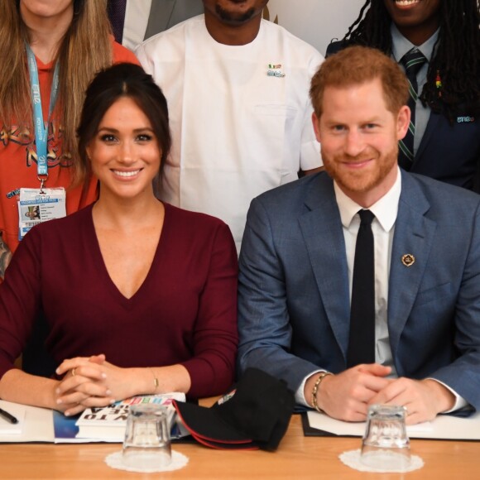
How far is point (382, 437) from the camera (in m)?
1.75
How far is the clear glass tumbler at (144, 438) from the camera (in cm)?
172.6
